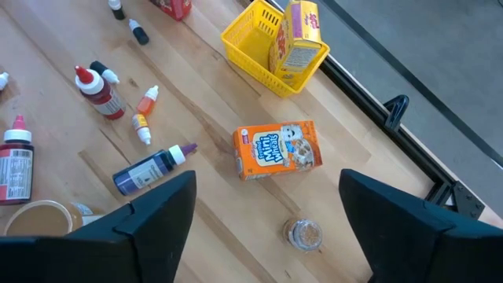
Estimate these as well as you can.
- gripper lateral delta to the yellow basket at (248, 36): 0.6 inches left
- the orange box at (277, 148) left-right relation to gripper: Right
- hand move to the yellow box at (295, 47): 2.0 inches right / 2.0 inches up / 10.6 inches forward
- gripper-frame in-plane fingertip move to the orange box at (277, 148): 1.1 inches right / 3.5 inches down
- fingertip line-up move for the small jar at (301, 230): 2.2 inches right / 6.9 inches down
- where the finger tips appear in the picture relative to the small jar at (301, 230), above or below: Above
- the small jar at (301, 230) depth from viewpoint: 13.2 inches
